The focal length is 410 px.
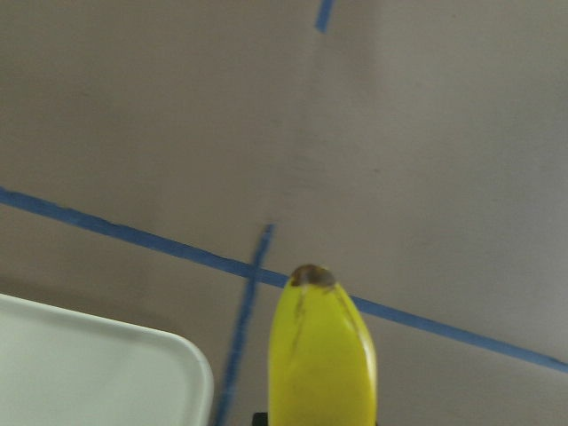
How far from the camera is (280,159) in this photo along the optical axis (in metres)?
0.32

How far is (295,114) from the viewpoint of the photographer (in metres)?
0.33

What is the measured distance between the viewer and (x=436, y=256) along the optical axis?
1.184 feet

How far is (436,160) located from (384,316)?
5.79 inches

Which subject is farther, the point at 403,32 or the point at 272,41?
the point at 403,32

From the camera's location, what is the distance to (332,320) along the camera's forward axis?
0.14m

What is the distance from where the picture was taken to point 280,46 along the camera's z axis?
0.33 meters

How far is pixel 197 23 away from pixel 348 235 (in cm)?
20.2

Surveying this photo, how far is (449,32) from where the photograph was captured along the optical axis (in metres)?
0.39

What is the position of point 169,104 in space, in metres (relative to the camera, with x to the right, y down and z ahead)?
(-0.084, -0.081, 0.301)

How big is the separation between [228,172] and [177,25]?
116 millimetres

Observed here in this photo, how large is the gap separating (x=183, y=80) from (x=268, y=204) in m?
0.11

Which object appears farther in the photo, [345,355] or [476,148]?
[476,148]

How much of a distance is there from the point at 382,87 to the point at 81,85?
240 mm

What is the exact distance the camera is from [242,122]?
0.32 metres

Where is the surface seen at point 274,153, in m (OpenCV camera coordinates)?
(-0.008, -0.049, 0.323)

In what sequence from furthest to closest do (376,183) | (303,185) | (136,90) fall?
(376,183), (303,185), (136,90)

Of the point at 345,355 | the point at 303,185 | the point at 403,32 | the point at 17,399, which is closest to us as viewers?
the point at 345,355

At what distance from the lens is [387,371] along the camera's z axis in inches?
13.15

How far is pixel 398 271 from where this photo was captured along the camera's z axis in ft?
1.14

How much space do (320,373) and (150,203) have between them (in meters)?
0.20

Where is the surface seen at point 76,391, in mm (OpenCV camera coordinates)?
(-131, 112, 261)
